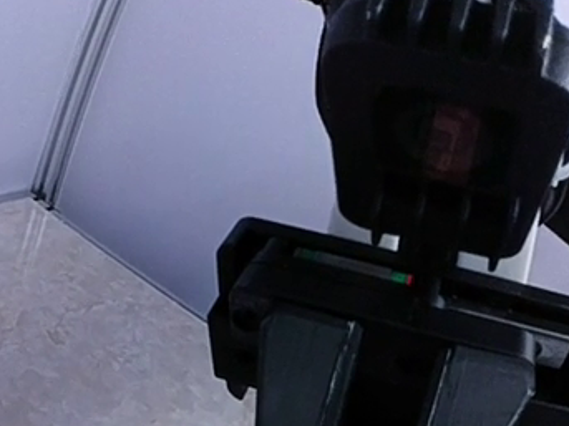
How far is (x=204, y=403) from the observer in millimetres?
542

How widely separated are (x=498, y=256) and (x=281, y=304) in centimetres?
4.9

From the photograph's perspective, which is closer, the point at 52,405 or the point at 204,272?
the point at 52,405

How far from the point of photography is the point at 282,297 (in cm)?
12.7

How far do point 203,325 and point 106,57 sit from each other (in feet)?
1.29

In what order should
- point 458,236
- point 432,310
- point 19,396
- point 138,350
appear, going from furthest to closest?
point 138,350, point 19,396, point 432,310, point 458,236

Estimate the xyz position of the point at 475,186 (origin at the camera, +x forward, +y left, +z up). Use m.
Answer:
(0.090, -0.030, 0.005)

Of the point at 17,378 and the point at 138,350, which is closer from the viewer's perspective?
the point at 17,378

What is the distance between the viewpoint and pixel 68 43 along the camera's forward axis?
0.73m

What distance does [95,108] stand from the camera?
789mm

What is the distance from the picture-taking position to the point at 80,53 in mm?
754

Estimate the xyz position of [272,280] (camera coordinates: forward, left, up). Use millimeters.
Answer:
(131, 3, -15)

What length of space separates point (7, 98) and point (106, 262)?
24.8cm

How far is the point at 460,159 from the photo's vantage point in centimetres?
8.6

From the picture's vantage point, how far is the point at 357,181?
0.10 meters

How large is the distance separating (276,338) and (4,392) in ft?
1.36

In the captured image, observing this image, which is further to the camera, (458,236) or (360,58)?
(458,236)

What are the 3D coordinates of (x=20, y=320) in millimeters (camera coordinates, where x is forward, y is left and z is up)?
(531, 261, -99)

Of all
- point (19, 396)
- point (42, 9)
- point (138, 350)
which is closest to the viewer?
point (19, 396)

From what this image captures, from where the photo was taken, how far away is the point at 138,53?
75.0 cm

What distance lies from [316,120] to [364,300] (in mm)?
557

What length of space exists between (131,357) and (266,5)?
42.3 centimetres

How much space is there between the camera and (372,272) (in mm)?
134
